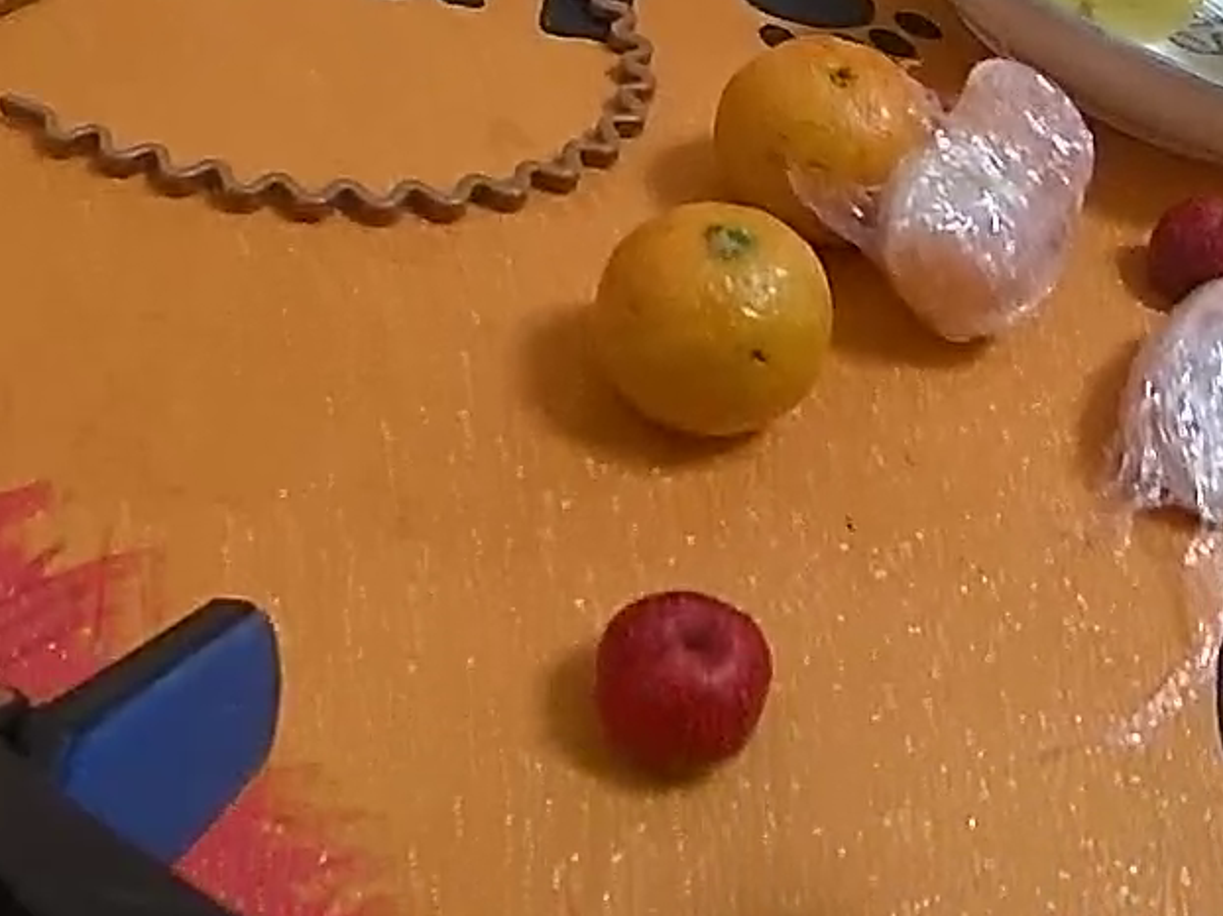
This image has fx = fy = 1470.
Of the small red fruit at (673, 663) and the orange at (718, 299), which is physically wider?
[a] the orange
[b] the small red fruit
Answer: a
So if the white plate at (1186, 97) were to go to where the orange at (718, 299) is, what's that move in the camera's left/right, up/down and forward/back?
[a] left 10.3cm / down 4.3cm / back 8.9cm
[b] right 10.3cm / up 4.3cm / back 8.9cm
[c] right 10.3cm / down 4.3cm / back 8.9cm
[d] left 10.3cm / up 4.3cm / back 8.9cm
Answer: a
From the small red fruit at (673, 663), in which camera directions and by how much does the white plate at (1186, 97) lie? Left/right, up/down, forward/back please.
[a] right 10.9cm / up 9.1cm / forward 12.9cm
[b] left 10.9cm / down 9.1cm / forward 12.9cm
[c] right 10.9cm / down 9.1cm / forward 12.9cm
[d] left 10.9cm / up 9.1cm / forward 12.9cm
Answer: a
